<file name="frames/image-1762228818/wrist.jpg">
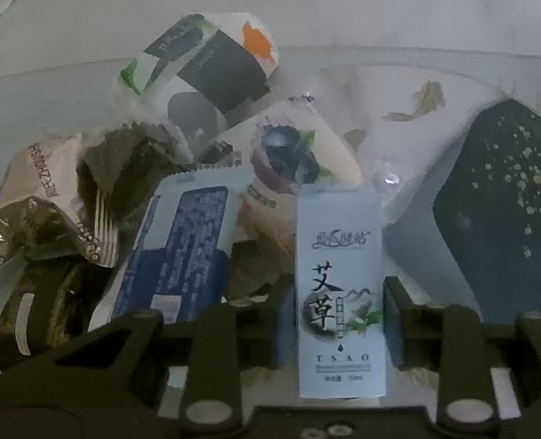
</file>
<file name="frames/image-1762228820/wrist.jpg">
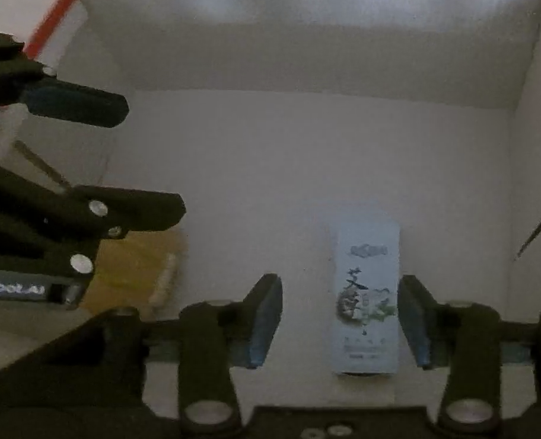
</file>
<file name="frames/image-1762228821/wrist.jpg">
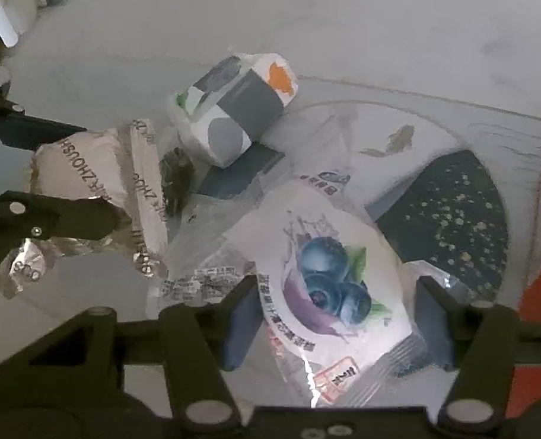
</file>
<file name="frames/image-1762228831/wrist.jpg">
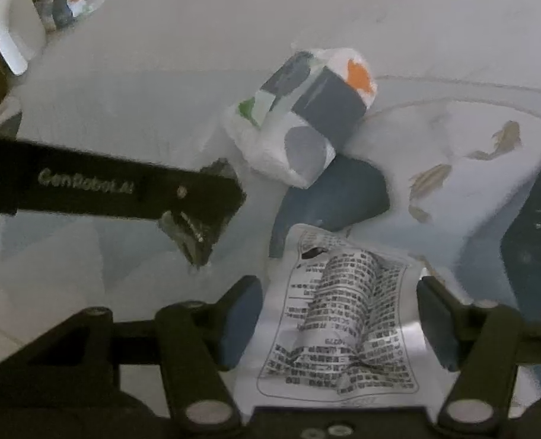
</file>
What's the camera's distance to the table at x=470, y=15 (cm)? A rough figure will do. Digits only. 37
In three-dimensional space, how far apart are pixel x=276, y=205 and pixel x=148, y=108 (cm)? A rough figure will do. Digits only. 19
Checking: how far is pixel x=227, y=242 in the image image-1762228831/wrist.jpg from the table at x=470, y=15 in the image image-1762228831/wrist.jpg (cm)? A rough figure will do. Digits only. 32
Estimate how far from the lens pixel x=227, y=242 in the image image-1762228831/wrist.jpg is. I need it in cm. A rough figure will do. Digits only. 29
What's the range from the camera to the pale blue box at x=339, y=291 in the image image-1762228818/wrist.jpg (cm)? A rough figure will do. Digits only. 14
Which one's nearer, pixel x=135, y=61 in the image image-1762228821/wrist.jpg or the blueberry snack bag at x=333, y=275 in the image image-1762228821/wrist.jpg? blueberry snack bag at x=333, y=275 in the image image-1762228821/wrist.jpg
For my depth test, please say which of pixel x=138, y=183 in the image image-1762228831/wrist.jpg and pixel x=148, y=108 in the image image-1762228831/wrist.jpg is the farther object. pixel x=148, y=108 in the image image-1762228831/wrist.jpg
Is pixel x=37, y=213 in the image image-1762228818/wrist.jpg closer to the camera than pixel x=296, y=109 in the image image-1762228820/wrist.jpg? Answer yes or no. yes
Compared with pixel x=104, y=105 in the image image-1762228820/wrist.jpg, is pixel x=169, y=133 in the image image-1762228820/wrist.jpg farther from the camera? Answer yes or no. yes
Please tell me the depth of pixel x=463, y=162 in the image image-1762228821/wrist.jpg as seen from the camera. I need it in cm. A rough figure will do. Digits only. 33
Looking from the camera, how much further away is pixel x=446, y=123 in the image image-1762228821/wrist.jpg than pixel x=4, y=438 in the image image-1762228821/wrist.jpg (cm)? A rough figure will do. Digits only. 30
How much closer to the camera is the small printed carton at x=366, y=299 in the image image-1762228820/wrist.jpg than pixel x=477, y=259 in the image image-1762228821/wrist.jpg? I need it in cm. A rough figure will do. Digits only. 10
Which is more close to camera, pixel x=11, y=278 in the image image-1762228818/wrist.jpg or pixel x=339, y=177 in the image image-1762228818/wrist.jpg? pixel x=339, y=177 in the image image-1762228818/wrist.jpg
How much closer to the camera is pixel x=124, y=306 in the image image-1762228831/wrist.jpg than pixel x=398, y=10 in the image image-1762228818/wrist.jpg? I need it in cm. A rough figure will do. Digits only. 5
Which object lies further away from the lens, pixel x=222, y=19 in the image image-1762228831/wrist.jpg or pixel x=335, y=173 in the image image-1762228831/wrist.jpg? pixel x=222, y=19 in the image image-1762228831/wrist.jpg
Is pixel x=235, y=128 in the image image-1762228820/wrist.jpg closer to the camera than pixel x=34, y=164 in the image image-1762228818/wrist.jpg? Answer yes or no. no
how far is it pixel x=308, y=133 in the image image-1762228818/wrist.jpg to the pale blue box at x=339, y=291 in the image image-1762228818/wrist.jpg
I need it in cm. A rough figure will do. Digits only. 8
